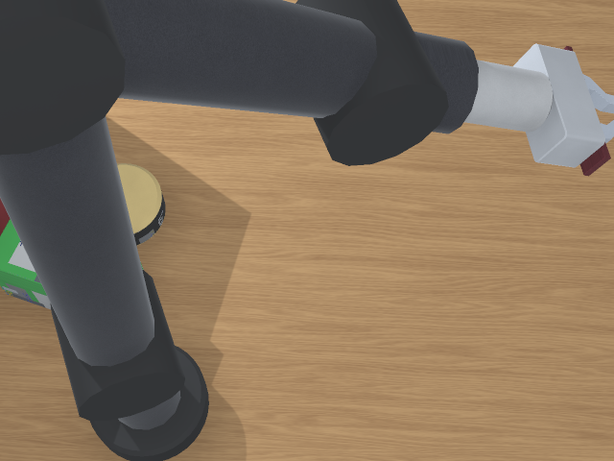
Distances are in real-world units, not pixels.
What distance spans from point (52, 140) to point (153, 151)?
0.612m

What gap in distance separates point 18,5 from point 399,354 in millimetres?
632

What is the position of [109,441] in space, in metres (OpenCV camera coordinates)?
(-0.176, 0.188, 0.825)

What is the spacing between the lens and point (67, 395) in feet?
2.886

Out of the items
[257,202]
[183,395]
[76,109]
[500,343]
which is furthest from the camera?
[257,202]

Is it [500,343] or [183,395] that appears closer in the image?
[183,395]

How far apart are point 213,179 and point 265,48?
52.2 cm

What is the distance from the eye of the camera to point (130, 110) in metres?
1.024

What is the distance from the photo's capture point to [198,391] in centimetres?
84.4

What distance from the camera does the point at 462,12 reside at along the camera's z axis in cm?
108.3

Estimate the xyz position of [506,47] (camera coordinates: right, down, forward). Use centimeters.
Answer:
(22.9, -21.0, 106.0)

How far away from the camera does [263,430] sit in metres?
0.863

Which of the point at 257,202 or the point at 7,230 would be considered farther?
the point at 257,202

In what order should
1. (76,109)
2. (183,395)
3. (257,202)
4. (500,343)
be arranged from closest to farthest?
1. (76,109)
2. (183,395)
3. (500,343)
4. (257,202)

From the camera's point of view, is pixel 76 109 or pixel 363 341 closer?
pixel 76 109

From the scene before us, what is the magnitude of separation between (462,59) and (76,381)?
36.2 centimetres

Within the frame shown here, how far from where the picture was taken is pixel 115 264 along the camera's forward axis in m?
0.547

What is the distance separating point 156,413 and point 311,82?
0.397 m

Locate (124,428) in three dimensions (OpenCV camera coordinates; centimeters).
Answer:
(-16.4, 17.8, 82.9)

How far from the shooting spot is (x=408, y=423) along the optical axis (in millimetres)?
866

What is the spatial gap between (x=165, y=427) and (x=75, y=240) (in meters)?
0.373

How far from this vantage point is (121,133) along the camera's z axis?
1.011m

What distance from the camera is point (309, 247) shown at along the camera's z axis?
3.110ft
